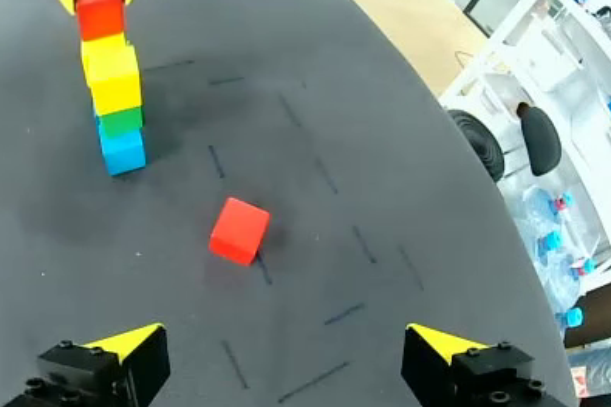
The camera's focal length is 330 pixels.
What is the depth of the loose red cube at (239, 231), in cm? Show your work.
Physical size ≈ 3.2 cm
Edge pixels: (215, 222), (262, 241)
Apparent size = √((262 − 215)² + (241 − 222)²) = 51 px
Depth = focal length × physical size / apparent size = 330 × 3.2 / 51 = 20.7 cm
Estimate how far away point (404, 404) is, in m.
0.212
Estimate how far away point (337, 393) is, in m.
0.204
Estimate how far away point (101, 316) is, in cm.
18.0
